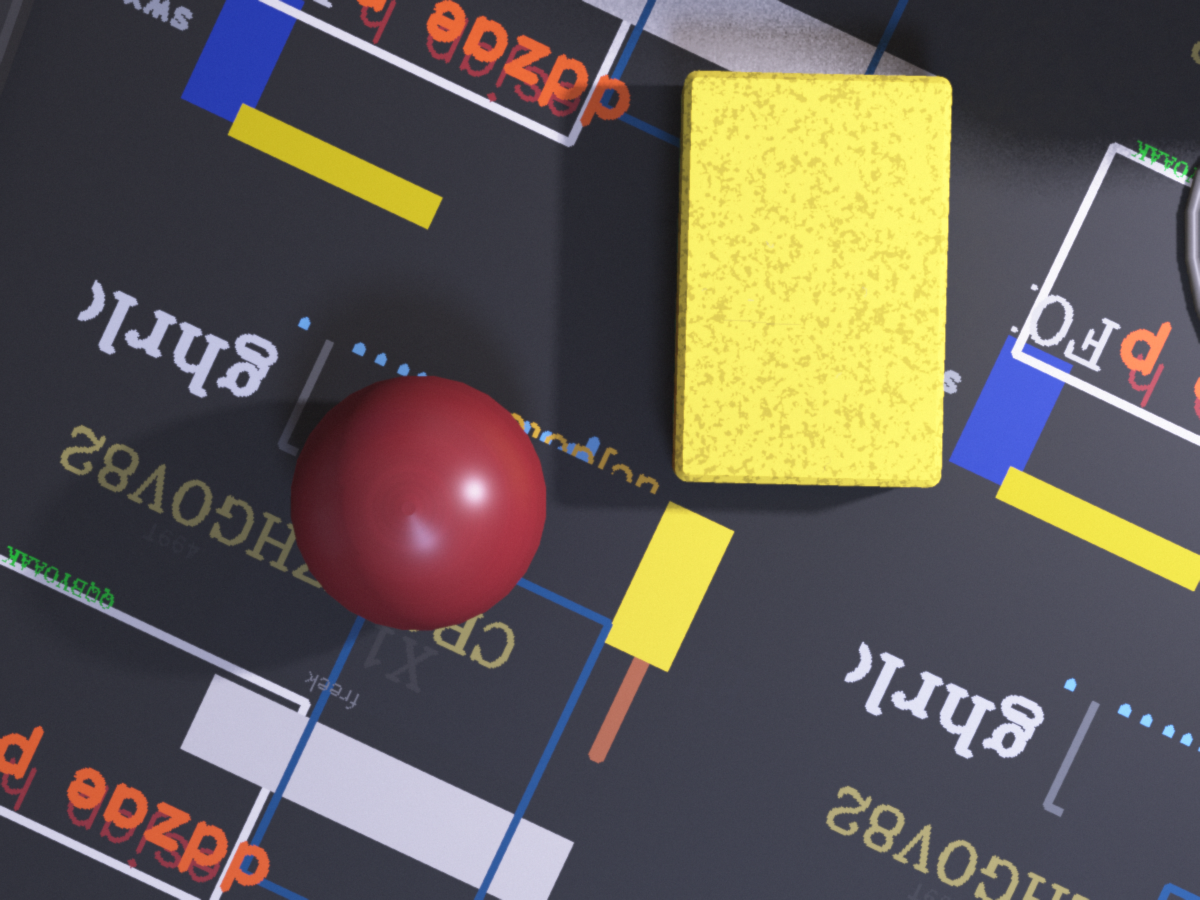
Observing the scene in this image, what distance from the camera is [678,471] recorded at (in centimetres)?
59.8

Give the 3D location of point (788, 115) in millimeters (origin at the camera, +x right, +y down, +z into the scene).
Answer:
(49, -88, 595)

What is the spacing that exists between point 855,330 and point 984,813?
0.465 feet

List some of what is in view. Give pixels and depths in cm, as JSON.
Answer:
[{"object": "ball", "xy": [418, 502], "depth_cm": 56.0}]

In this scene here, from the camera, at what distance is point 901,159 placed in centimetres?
59.5

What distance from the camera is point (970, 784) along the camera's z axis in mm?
629

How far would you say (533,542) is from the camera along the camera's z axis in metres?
0.584

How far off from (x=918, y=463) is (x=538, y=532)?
4.00 inches

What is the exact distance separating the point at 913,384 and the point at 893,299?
0.075 ft

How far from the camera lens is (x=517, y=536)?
57.5 centimetres

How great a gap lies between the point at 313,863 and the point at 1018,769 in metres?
0.197

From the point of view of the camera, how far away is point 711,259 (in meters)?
0.595

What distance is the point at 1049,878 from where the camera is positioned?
629 mm

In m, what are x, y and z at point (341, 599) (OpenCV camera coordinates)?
(-0.066, 0.038, 0.582)

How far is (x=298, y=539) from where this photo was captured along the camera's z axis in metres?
0.582
